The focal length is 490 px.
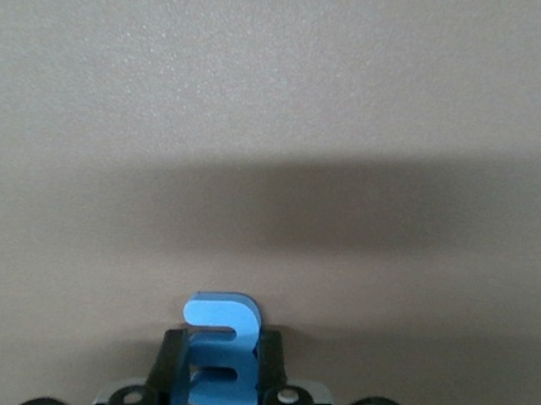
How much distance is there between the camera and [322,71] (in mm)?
151

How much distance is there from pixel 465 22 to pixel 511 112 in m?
0.03

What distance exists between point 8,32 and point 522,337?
194 millimetres

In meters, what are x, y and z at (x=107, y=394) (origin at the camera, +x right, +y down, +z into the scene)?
(-0.045, 0.053, 0.137)

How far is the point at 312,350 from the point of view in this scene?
16.6cm

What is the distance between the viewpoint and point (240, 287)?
163 mm

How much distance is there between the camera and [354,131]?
154 millimetres

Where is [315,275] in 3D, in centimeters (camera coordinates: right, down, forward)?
(1.5, 2.4, 16.2)

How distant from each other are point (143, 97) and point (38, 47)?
3.8cm

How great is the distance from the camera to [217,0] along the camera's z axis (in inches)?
5.86

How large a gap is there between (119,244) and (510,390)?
0.14m

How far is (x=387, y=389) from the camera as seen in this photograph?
0.17 meters

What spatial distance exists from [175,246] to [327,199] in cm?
5.2

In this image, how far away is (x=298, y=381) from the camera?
0.535 ft

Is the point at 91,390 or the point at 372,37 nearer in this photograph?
the point at 372,37

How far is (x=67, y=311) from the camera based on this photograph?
0.544 feet

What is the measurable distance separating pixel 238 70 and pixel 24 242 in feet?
0.30

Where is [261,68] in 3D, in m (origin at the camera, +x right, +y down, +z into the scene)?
(-0.003, -0.042, 0.152)

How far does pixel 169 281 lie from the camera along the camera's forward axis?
163 millimetres
